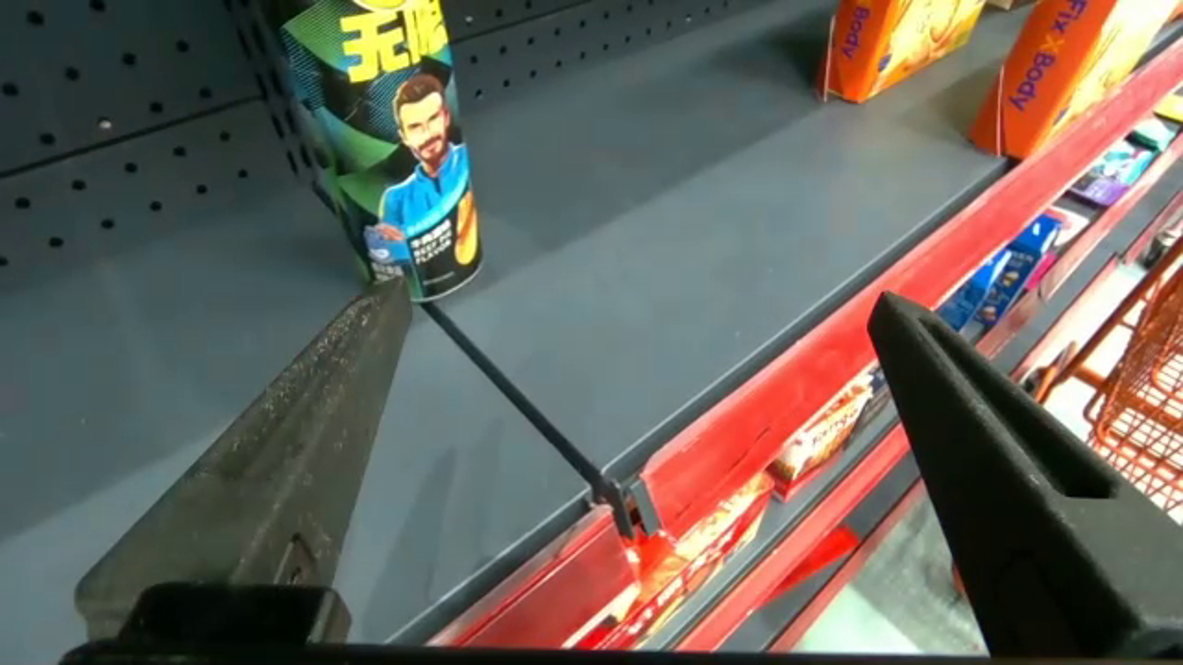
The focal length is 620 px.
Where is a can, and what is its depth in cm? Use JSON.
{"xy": [366, 54], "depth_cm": 22.5}
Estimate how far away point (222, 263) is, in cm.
33.7
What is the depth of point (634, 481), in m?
0.248
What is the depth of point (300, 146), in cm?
37.7
